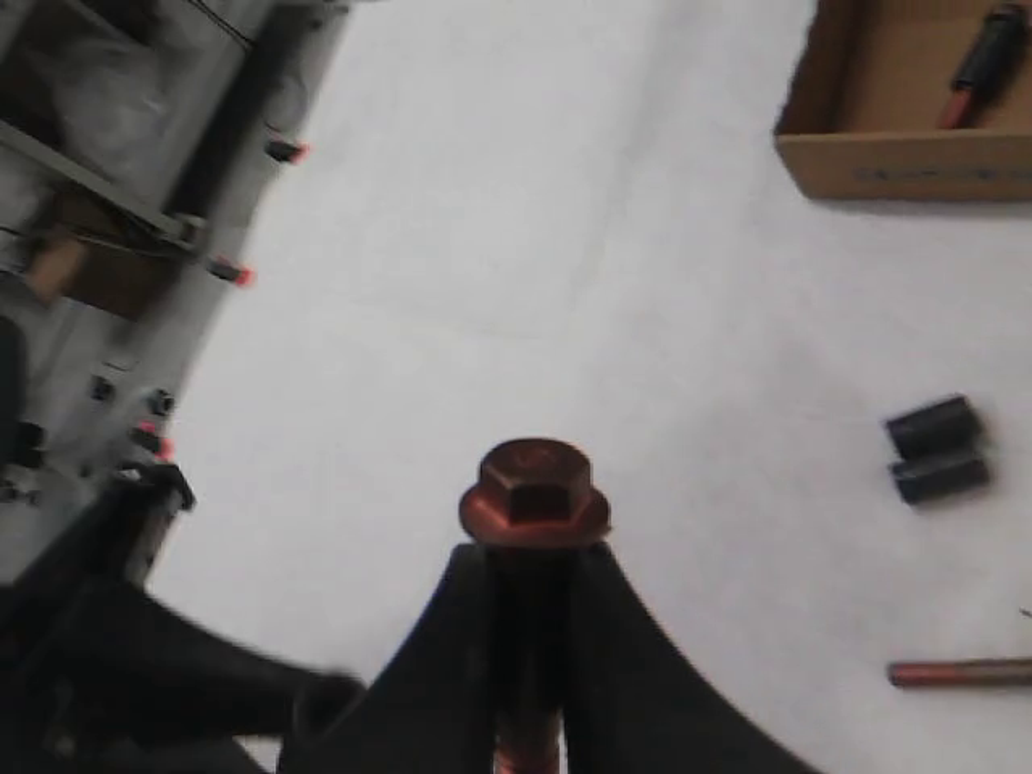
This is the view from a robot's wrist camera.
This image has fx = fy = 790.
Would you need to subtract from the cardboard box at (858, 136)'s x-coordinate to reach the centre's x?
Yes
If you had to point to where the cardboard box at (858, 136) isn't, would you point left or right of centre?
Left
